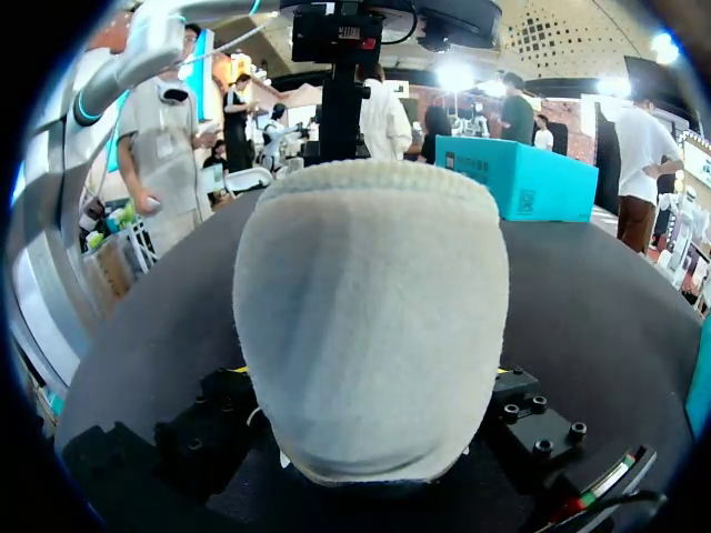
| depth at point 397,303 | 4 centimetres. |
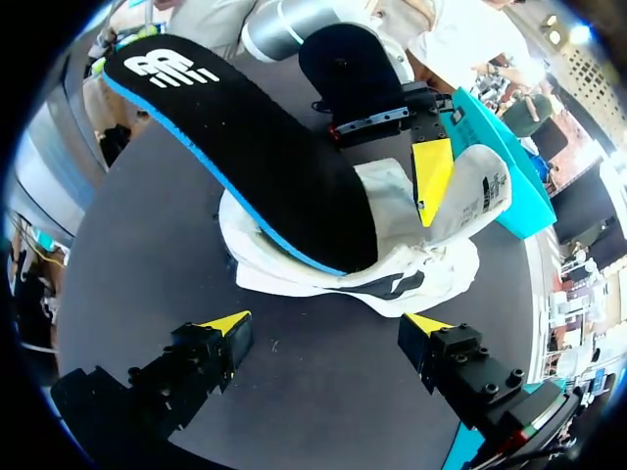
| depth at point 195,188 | 21 centimetres. |
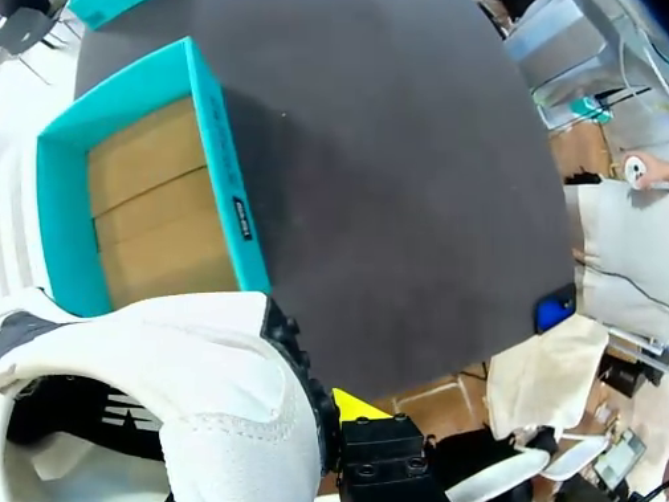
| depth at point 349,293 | 42 centimetres. |
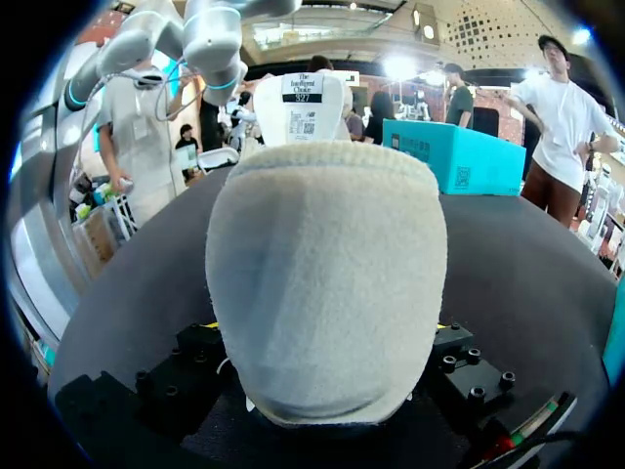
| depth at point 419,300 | 5 centimetres. |
